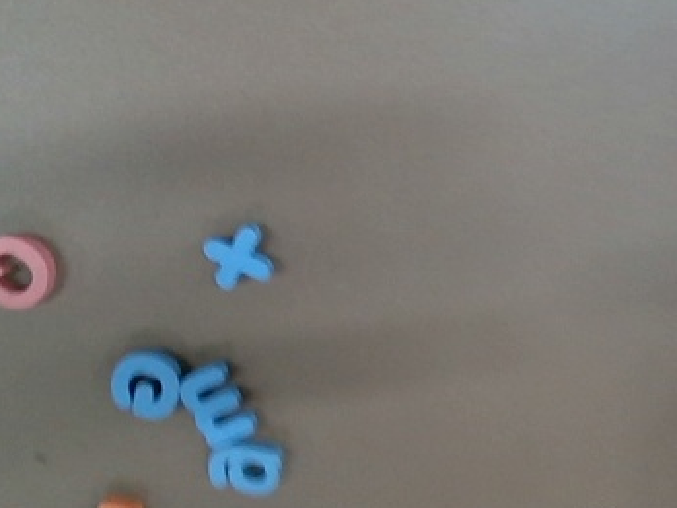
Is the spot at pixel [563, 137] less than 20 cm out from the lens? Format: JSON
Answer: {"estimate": false}
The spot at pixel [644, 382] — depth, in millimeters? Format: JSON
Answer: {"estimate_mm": 330}
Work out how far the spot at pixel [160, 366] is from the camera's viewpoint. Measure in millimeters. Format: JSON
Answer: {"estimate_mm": 346}
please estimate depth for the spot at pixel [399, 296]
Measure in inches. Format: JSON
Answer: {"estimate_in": 13.1}
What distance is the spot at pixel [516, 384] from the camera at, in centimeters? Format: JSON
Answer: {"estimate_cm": 33.8}
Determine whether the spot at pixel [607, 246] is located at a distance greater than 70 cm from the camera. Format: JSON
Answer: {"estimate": false}
